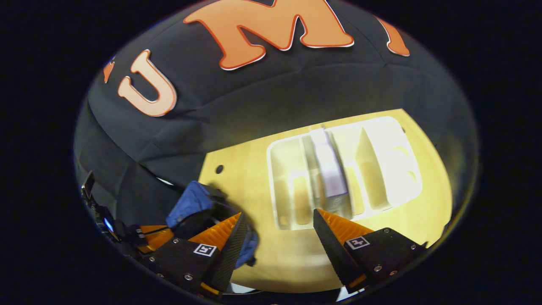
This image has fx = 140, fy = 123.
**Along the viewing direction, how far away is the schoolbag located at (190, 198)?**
Roughly 41.8 cm

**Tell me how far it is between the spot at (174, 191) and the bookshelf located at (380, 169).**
Roughly 89.3 cm

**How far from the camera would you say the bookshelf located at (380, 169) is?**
Roughly 22.6 cm

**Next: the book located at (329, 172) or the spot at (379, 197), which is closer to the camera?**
The book located at (329, 172)

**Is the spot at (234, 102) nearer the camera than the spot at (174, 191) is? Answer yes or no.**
Yes

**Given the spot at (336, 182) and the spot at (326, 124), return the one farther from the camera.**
The spot at (326, 124)

